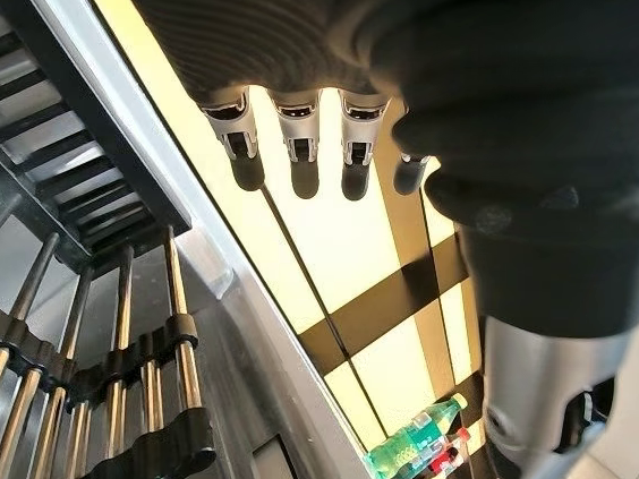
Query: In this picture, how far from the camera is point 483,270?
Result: roughly 7.5 cm
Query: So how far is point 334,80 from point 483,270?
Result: roughly 5.4 cm
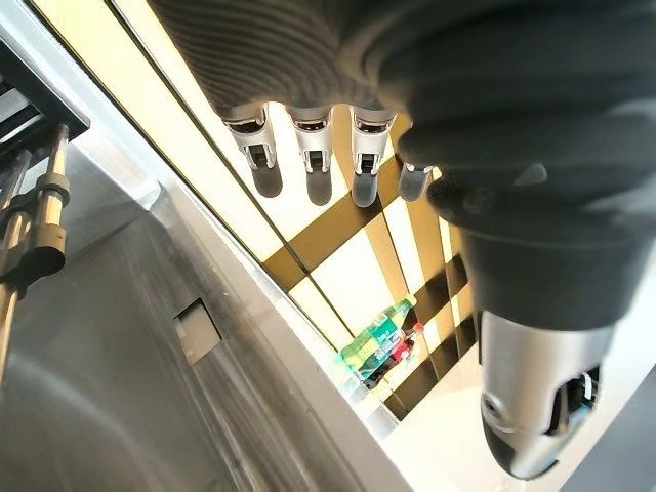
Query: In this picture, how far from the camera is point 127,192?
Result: roughly 36.5 cm
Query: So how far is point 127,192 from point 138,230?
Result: roughly 4.9 cm
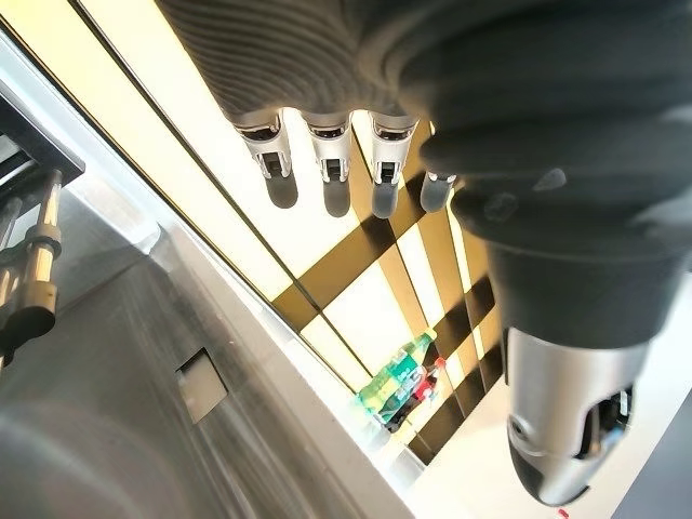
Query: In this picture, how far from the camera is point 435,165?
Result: roughly 7.3 cm
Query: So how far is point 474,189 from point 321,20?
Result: roughly 4.3 cm
